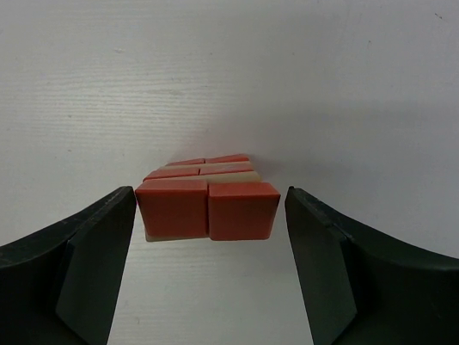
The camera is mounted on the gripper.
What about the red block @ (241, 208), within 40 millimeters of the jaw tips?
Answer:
Yes.
